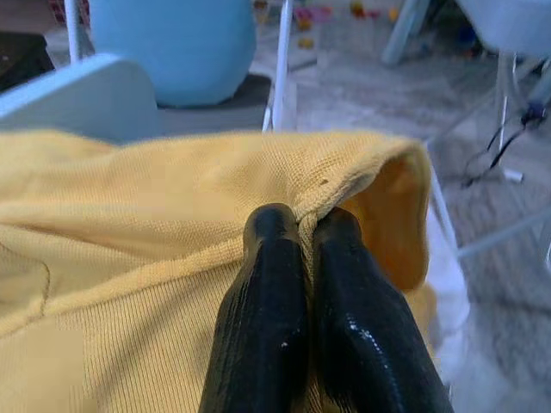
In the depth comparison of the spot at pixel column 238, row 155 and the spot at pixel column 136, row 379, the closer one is the spot at pixel column 136, row 379.
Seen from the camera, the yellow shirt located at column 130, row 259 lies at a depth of 114 mm.
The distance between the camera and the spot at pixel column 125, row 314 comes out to 102 mm.
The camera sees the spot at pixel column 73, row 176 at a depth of 129 mm.
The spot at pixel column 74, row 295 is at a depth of 112 mm.
